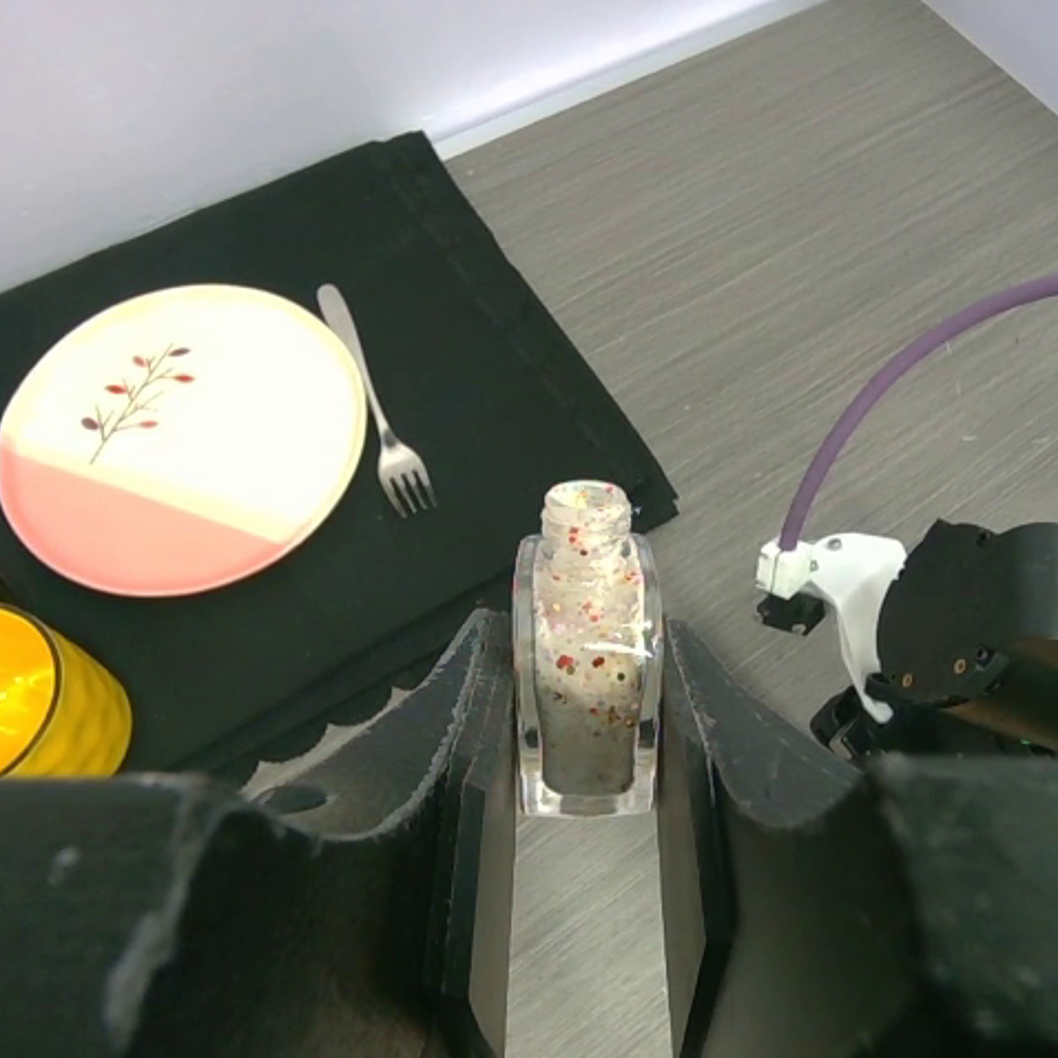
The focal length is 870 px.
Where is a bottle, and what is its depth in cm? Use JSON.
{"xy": [587, 603], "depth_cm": 11.7}
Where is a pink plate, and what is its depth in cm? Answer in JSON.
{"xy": [178, 443], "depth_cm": 50.6}
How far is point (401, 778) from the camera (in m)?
0.08
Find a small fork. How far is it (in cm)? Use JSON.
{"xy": [406, 481], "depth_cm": 50.5}
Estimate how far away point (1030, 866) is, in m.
0.03
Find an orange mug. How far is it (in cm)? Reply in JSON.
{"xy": [1, 698], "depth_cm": 42.8}
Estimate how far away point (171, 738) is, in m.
0.44
